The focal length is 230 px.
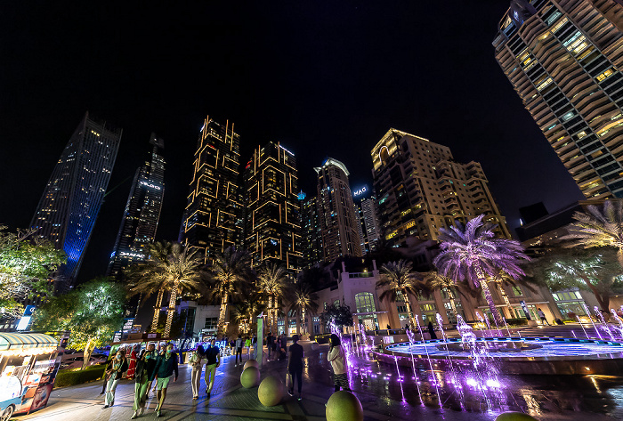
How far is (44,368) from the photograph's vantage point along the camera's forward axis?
338 inches

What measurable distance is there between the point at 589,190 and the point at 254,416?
97.0 meters

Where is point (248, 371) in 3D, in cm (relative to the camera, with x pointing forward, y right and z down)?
(935, -250, 643)

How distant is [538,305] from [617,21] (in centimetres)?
8286

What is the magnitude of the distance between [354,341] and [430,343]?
15.6m

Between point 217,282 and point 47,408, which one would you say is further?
point 217,282

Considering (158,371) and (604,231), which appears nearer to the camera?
(158,371)

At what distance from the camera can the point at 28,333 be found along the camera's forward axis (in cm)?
895

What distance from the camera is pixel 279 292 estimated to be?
39.3 metres

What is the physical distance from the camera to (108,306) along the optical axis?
1025 inches

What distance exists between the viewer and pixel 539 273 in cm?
3519

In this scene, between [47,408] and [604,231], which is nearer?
[47,408]

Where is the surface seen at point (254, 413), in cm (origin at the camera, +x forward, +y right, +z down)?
(629, -154, 545)

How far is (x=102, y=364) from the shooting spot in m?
15.2

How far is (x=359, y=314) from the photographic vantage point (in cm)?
4150

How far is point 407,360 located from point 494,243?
19.4m

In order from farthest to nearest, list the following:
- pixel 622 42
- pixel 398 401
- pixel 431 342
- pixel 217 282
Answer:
pixel 622 42, pixel 217 282, pixel 431 342, pixel 398 401

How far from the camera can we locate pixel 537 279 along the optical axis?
117 ft

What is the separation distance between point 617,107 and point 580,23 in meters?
28.8

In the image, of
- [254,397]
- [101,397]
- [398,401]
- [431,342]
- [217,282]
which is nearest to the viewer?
[398,401]

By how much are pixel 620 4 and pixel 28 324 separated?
118 m

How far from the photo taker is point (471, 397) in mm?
6664

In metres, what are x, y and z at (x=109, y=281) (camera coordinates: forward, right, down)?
(29.34, -25.35, 8.92)
